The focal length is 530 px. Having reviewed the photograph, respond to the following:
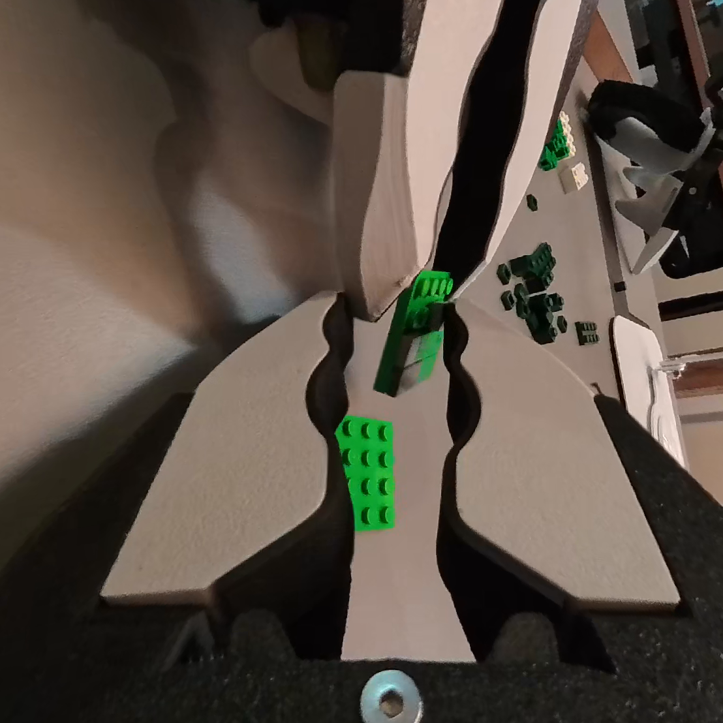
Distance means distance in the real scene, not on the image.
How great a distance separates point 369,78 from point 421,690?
94 mm

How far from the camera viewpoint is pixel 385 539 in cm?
16.2

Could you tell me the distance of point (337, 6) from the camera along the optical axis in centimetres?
10.3

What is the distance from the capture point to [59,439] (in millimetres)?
101

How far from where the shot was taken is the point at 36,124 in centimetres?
10.7

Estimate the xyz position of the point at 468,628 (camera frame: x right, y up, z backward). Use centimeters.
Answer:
(3.9, -9.3, -18.4)

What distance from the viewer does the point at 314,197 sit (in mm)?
165

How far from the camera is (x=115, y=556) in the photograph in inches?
2.74

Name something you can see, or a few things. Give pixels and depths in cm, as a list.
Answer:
- assembly (414, 335): 13.0 cm

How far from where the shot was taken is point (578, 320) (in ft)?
1.127

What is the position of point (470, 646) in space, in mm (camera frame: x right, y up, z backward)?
(39, -98, -184)

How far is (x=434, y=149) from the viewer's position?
10.7 cm
